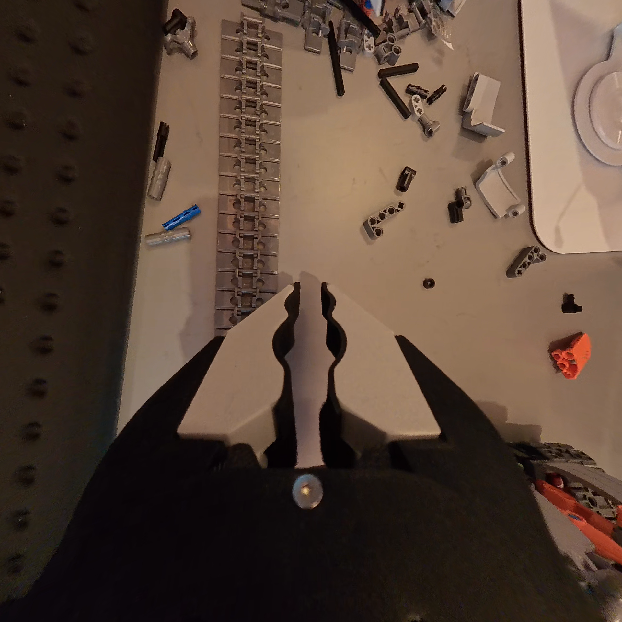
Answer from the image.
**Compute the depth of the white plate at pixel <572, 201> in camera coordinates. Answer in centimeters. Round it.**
Around 22 cm

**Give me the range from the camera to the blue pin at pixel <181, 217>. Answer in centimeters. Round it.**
Around 16 cm

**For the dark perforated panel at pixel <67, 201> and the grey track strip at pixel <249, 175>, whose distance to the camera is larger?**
The grey track strip

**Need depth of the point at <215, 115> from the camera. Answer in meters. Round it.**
Around 0.17 m

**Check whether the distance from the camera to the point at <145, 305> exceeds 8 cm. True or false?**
True

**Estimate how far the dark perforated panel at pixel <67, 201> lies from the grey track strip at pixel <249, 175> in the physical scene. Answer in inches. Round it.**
Around 4 in

